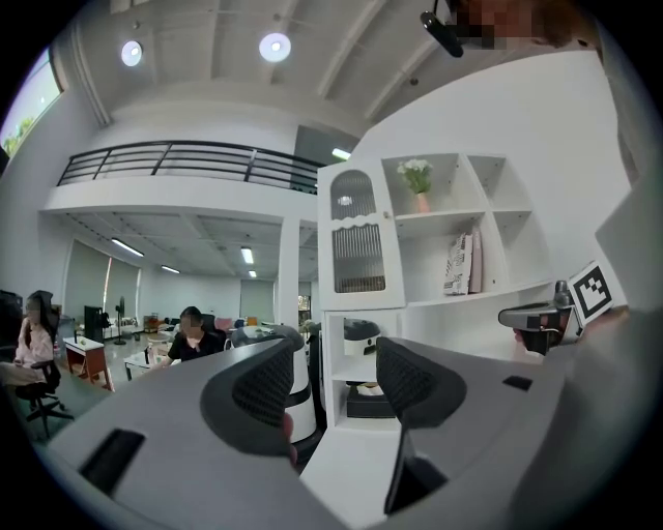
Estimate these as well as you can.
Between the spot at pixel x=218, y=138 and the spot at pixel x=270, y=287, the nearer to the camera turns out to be the spot at pixel x=218, y=138.
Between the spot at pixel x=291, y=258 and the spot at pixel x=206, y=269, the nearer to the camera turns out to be the spot at pixel x=291, y=258.
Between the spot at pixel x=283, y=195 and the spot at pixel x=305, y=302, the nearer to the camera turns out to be the spot at pixel x=283, y=195.
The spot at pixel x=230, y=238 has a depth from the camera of 2.92 meters.
